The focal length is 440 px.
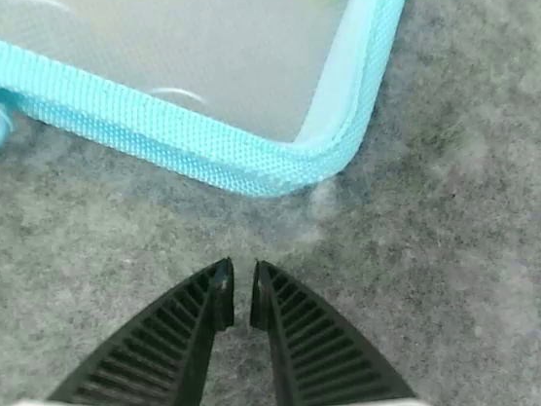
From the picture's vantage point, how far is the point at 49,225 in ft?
0.419

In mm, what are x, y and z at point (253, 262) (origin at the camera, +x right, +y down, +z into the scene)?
(-5, 19, 137)

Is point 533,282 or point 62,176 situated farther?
point 533,282

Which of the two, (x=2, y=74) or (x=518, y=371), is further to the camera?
(x=518, y=371)

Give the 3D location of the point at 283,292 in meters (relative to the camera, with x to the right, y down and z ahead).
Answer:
(0.003, 0.023, 0.114)

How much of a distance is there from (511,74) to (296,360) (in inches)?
5.10

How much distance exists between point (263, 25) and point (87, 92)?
2.53 inches

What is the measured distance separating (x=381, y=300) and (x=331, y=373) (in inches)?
2.33

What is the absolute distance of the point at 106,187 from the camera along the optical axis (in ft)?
0.430

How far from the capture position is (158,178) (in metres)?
0.134

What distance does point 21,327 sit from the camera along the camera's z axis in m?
0.125

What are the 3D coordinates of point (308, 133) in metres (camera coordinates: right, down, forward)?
(0.012, -0.021, 0.133)

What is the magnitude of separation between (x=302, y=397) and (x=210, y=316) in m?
0.036

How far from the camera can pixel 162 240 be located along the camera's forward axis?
5.23 inches

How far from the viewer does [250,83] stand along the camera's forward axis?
5.58 inches

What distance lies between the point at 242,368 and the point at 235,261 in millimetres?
32

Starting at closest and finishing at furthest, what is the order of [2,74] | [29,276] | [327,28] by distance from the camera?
1. [2,74]
2. [29,276]
3. [327,28]

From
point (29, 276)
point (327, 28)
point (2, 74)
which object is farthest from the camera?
point (327, 28)

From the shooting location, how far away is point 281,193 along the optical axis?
0.448 ft

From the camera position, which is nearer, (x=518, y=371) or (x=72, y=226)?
(x=72, y=226)

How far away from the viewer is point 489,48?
0.156 m

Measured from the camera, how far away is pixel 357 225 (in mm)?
143

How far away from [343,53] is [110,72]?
73 mm
